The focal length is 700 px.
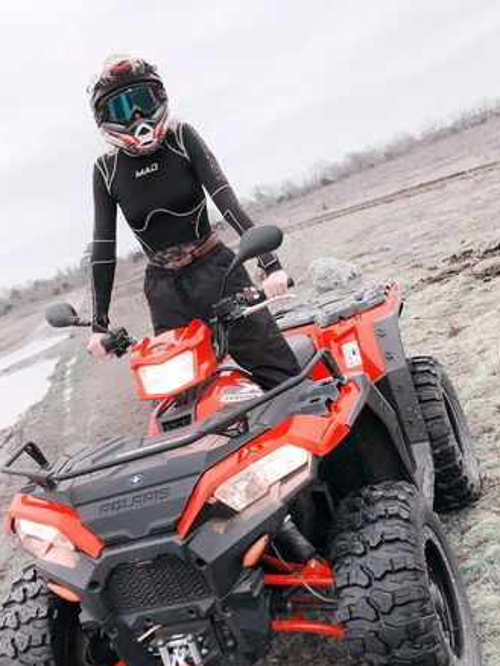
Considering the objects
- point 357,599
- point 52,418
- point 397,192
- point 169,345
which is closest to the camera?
point 357,599

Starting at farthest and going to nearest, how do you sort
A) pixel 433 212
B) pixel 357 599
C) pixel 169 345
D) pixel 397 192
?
pixel 397 192
pixel 433 212
pixel 169 345
pixel 357 599

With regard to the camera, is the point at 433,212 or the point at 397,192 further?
the point at 397,192

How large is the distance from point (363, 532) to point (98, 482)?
2.98 ft

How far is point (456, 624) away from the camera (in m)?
2.62

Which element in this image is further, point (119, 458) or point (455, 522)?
point (455, 522)

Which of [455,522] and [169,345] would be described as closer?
[169,345]

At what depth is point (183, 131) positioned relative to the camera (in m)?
3.52

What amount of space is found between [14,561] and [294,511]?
2.62 meters

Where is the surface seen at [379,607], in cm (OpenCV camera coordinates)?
(40, 85, 217)

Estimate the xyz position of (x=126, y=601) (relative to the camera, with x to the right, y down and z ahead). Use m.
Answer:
(-0.39, 0.86, 2.21)

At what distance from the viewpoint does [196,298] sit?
3.44 metres

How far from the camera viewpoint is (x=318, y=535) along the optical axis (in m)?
3.03

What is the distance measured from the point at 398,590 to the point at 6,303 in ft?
118

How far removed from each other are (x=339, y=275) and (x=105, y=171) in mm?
6939

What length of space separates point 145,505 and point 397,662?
90cm

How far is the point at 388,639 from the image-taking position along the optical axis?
212 cm

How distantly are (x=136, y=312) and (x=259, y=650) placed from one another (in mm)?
13684

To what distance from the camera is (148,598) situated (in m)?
2.19

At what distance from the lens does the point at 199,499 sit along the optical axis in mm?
2135

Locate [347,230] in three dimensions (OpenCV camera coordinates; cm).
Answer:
(229, -242, 1690)

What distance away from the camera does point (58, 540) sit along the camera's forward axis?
2.30 meters

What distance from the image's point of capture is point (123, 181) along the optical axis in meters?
3.54
